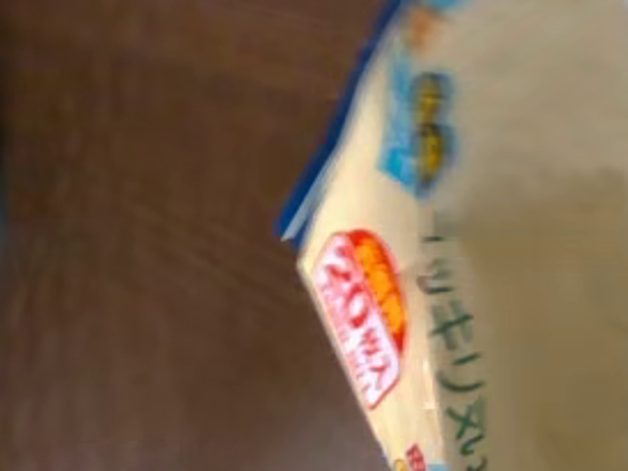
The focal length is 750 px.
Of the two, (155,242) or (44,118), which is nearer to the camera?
(155,242)

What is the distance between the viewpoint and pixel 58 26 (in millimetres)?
512

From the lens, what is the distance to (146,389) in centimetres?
37.5

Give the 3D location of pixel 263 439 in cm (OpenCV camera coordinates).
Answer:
(-1.9, 8.5, 31.9)

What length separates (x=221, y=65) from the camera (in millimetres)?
395

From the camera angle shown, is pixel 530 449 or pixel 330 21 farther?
pixel 330 21

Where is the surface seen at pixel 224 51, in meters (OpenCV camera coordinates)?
(-0.042, -0.092, 0.396)

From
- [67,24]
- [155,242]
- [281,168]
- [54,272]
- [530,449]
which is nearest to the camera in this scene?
[530,449]

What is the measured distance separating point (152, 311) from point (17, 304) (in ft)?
0.398

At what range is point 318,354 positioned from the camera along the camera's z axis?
1.014 feet

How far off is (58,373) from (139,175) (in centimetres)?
11.3

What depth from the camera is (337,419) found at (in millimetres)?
295

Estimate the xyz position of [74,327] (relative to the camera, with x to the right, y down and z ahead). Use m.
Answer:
(-0.122, 0.049, 0.425)

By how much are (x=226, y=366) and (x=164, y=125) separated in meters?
0.141

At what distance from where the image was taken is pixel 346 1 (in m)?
0.346

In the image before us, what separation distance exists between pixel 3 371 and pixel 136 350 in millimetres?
115

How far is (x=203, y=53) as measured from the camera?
0.407 meters

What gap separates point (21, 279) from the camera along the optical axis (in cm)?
47.0

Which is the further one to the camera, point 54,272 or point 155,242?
point 54,272

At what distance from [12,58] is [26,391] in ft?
0.747

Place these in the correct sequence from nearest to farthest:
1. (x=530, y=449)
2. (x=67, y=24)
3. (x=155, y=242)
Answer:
1. (x=530, y=449)
2. (x=155, y=242)
3. (x=67, y=24)

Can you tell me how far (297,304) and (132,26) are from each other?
0.221 metres

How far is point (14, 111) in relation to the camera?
1.712ft
